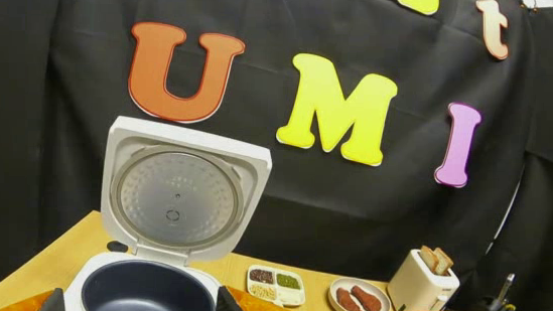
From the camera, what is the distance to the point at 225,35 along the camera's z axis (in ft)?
2.635

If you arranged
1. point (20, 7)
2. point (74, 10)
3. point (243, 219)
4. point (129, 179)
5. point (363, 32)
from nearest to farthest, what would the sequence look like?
1. point (129, 179)
2. point (243, 219)
3. point (20, 7)
4. point (74, 10)
5. point (363, 32)

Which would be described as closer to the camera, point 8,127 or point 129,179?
point 129,179

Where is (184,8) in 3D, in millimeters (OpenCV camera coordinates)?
(-217, -459, 772)

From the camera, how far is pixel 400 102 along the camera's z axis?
90.6 cm

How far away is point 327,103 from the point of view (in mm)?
874

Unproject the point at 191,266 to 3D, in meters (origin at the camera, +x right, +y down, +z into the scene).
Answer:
(-0.179, 0.292, 0.686)

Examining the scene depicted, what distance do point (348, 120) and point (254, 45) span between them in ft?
1.118

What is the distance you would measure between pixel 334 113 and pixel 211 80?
0.353 metres

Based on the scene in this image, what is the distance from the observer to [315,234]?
928 millimetres

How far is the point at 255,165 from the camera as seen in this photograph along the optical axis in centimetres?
41.4

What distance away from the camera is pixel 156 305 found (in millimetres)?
448

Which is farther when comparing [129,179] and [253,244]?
[253,244]

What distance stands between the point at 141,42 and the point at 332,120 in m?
0.572

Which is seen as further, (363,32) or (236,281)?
(363,32)

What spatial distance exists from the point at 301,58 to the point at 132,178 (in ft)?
2.016

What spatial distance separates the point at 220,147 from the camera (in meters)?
0.396

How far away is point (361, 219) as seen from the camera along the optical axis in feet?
3.111

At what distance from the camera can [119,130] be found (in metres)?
0.364

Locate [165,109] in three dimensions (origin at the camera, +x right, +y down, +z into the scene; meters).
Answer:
(-0.289, -0.142, 0.808)

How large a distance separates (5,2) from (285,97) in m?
0.775

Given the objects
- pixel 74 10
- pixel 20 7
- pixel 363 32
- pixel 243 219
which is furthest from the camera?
pixel 363 32

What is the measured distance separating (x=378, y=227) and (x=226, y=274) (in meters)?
0.520
